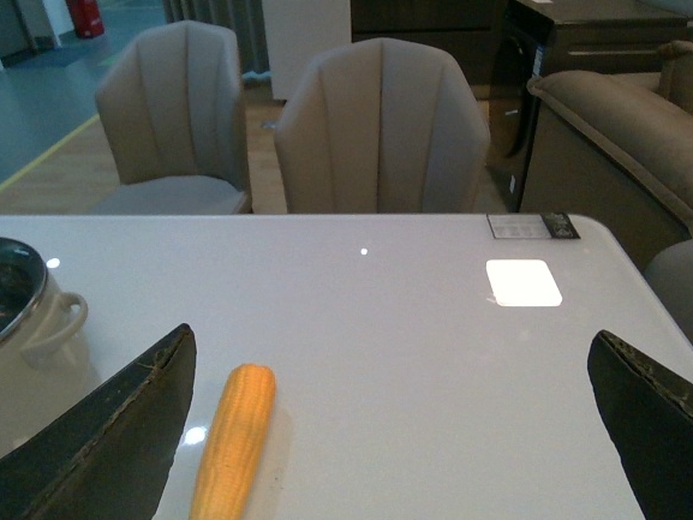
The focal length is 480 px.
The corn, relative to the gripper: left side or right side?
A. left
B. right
A
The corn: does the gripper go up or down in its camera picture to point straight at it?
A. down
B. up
A
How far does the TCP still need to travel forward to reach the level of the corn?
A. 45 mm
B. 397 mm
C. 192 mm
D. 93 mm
C
